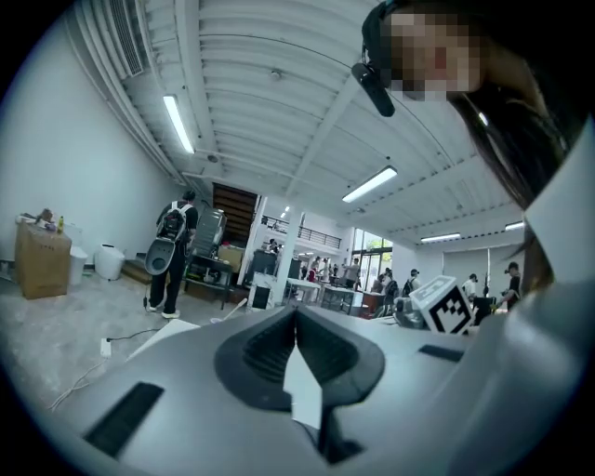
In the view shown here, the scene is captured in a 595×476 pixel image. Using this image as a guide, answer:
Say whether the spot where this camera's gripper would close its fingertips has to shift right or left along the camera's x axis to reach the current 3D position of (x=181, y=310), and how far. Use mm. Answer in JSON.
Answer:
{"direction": "left", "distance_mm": 1721}

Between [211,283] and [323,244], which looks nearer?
[211,283]

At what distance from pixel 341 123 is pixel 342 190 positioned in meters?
1.558

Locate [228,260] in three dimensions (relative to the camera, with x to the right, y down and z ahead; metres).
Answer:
(-1.401, 0.501, 2.769)

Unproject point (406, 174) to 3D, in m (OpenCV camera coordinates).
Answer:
(1.844, -1.036, 1.826)

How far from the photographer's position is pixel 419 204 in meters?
2.375

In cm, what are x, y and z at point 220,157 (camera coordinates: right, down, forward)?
(-153.7, -166.0, 248.7)

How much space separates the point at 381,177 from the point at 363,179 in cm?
67.5

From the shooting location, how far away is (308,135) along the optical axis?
170.4cm

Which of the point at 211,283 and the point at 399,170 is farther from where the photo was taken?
the point at 211,283

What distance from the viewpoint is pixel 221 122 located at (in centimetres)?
162.0

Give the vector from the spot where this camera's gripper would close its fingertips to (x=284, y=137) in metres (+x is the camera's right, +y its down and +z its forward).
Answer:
(-0.166, -1.541, 1.705)

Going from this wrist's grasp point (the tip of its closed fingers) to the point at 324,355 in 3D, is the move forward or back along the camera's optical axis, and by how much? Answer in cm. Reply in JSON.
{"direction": "back", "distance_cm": 4.5}

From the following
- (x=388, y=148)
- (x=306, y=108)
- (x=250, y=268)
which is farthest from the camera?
(x=250, y=268)

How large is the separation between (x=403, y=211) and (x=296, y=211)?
2.654 m

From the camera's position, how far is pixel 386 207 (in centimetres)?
259.9

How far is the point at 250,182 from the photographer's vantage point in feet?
10.043

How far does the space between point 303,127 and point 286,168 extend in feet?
3.296

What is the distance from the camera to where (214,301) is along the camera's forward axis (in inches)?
95.99

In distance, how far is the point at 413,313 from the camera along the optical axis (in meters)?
0.142

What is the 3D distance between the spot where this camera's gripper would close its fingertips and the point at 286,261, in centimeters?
303.2

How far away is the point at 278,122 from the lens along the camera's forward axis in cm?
156.9

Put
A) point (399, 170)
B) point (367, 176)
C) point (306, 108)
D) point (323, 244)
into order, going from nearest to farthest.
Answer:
point (306, 108), point (399, 170), point (367, 176), point (323, 244)

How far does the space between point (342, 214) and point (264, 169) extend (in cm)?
235.2

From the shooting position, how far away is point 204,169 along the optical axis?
2.868m

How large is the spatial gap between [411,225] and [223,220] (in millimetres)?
5187

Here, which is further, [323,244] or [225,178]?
[323,244]
